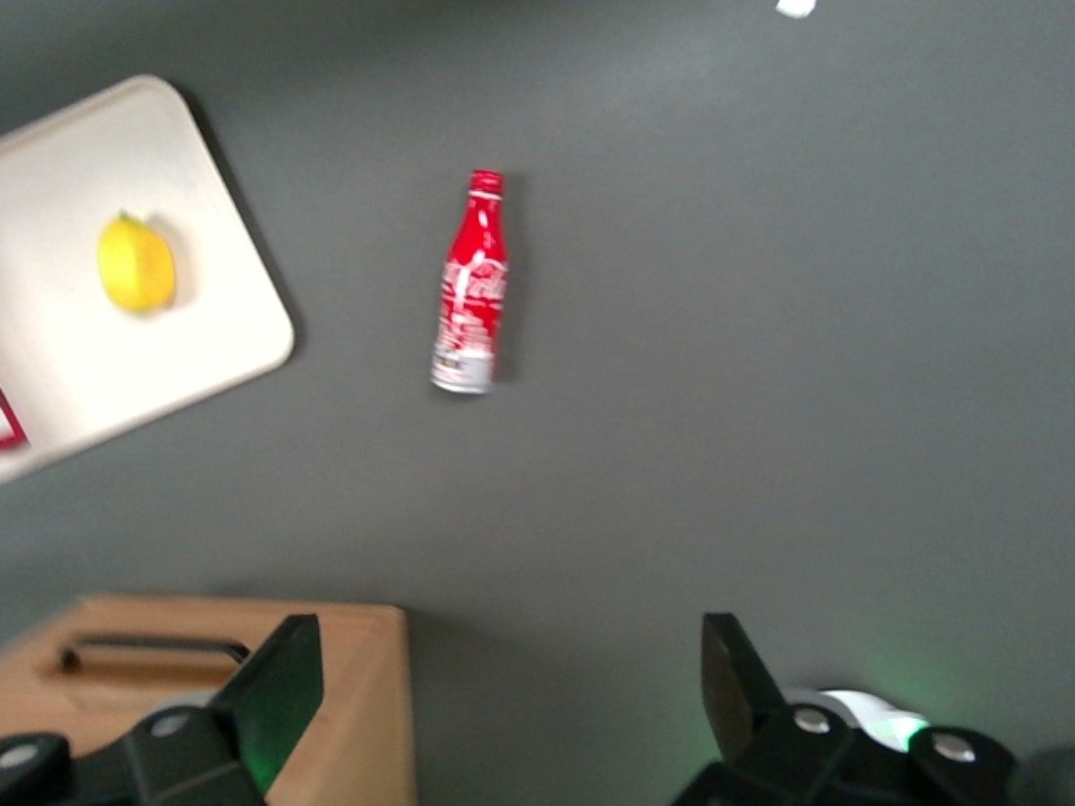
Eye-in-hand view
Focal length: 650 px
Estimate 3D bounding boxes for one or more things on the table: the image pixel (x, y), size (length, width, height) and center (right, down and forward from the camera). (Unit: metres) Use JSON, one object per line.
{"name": "red coca-cola bottle", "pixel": [474, 277], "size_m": [0.178, 0.051, 0.030], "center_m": [-0.052, -0.097, 0.532]}

